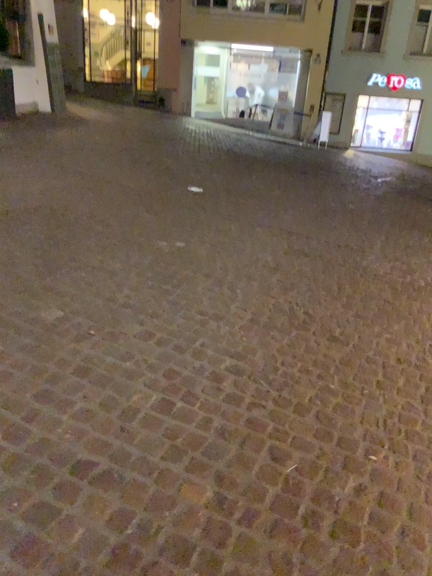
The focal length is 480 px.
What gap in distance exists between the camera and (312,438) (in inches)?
75.1

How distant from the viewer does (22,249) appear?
334cm

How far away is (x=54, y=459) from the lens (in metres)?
1.65

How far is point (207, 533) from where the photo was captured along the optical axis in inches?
56.9

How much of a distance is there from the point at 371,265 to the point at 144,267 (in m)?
1.97

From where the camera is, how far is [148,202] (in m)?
4.93

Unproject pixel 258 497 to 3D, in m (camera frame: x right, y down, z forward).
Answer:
(0.15, 0.72, 1.60)

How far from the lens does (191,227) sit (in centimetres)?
434

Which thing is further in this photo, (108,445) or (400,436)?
(400,436)

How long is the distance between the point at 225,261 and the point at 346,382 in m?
1.56

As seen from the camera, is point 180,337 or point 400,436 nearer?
point 400,436

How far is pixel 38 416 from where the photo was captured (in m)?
1.84

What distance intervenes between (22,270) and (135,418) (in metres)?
1.59

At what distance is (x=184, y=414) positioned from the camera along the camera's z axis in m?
1.95

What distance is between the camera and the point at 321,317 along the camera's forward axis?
2.98 metres

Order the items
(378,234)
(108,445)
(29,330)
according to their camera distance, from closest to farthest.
(108,445) → (29,330) → (378,234)

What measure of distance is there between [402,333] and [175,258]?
1.65 meters

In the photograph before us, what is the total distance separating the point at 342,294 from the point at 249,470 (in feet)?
6.31

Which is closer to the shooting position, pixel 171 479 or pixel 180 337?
pixel 171 479

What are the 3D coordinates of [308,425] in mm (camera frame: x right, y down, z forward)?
(388, 597, 1983)

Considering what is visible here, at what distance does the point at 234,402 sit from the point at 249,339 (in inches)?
22.5

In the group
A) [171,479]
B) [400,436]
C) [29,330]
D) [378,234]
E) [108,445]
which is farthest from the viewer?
[378,234]

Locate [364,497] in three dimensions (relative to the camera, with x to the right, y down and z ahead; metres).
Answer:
(0.52, 0.75, 1.66)
